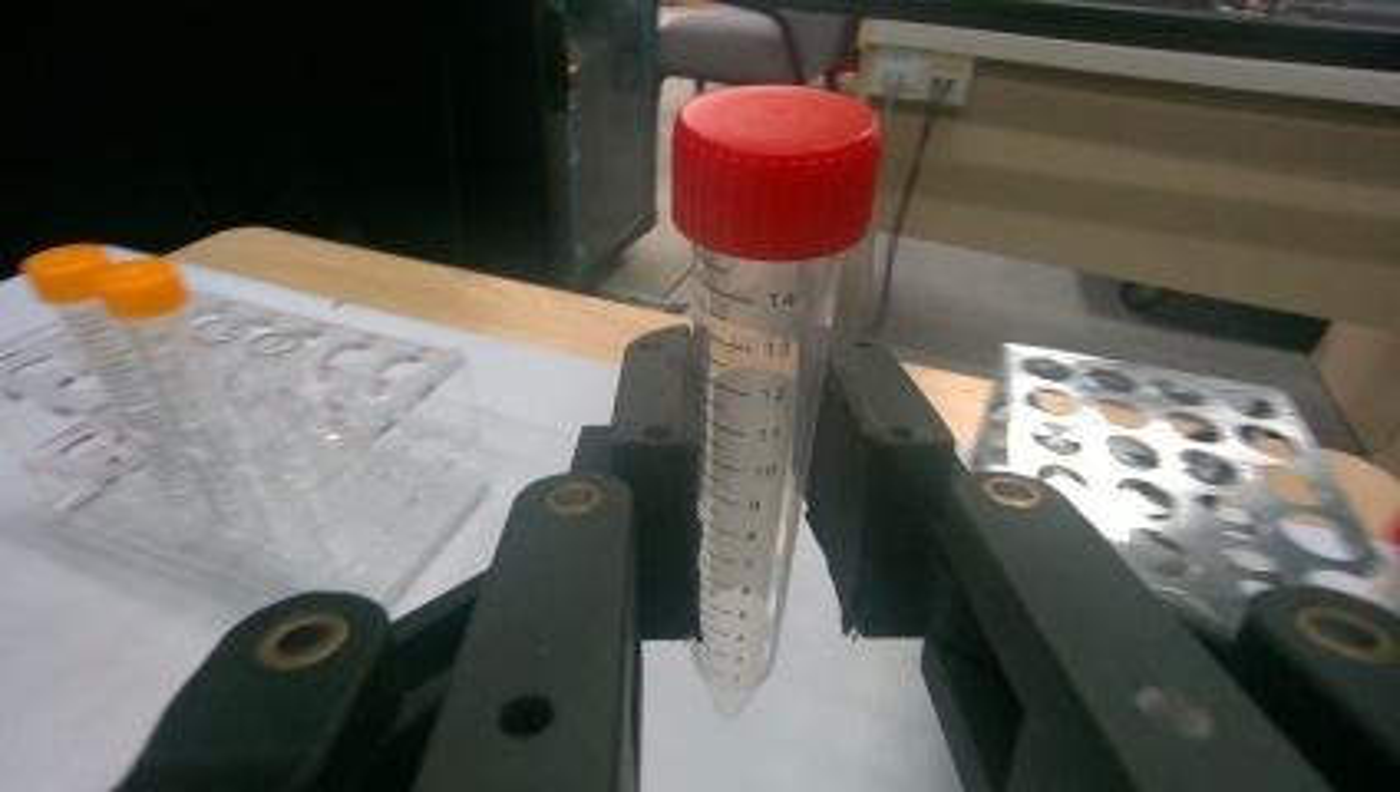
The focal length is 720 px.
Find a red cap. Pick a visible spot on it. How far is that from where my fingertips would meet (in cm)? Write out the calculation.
Where the fingertips would meet: at (756, 437), depth ~ 11.2 cm
Red cap: at (774, 156), depth ~ 6.2 cm
Ahead = object depth - fingertip depth = 6.2 - 11.2 = -5.0 cm
Right of the fingertips ~ -0.2 cm
Down from the fingertips ~ -2.7 cm
Total distance = sqrt(ahead**2 + right**2 + down**2) = sqrt((-5.0)**2 + (-0.2)**2 + (-2.7)**2) = 5.7 cm
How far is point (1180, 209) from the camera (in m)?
1.26
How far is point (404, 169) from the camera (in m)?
1.35
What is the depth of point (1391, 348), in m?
1.48
